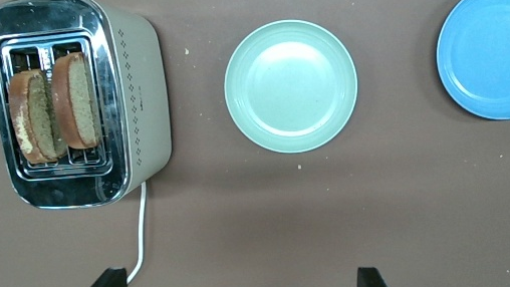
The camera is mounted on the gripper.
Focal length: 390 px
**Question:** Pushing it toward the image centre, which direction does the toaster go: left or right?
**Answer:** right

**Question:** Which way does the toaster travel if it's shoved outward, away from the photo's middle, left or right?
**Answer:** left

